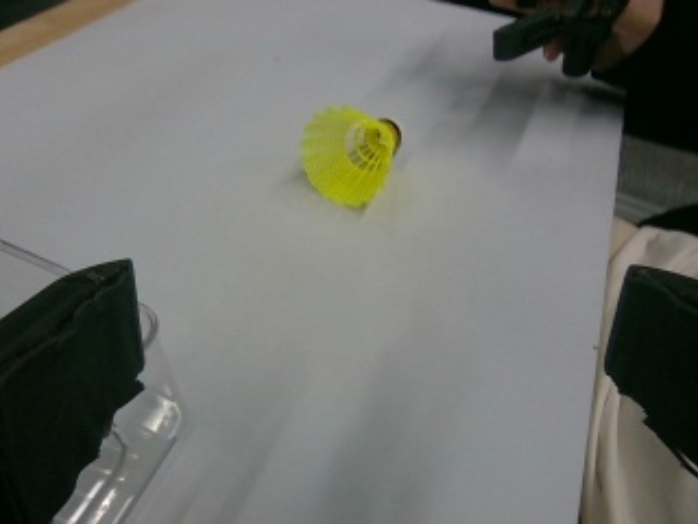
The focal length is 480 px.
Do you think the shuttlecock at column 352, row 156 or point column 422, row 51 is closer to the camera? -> the shuttlecock at column 352, row 156
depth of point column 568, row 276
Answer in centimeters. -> 29.7 centimeters
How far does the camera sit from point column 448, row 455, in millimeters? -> 218 millimeters
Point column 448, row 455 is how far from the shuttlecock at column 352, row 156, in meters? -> 0.207 meters
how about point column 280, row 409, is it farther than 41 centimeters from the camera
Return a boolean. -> false
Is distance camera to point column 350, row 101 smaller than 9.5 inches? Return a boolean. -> false
